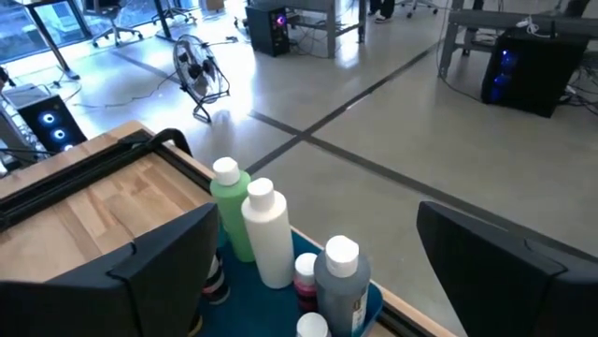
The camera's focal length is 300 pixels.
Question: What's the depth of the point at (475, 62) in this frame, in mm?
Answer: Its depth is about 2829 millimetres.

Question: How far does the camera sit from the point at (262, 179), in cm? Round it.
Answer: That's 32 centimetres.

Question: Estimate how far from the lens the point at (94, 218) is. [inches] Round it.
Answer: About 21 inches.

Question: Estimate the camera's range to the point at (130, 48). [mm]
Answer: Around 4171 millimetres.

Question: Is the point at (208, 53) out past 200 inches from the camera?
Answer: nope

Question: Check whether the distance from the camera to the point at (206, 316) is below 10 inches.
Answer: nope

